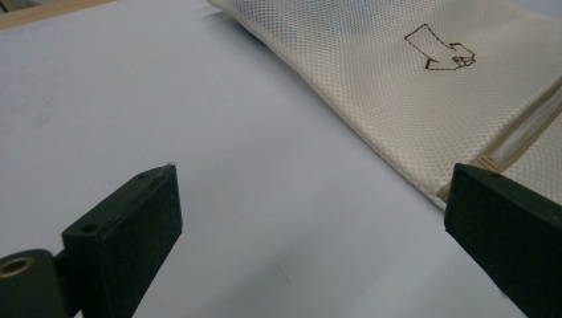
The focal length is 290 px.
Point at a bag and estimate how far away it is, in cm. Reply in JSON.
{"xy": [434, 72], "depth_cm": 24.3}
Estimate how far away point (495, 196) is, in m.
0.076
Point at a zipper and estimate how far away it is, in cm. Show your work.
Pixel: (521, 133)
Edge pixels: (514, 121), (533, 140)
Apparent size = sqrt((533 - 514)^2 + (140 - 121)^2) = 27 px
True size ≈ 1.8 cm
Depth = focal length * true size / apparent size = 290 * 1.8 / 27 = 19.3 cm
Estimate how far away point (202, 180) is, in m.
0.182
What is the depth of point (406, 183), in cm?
18.0
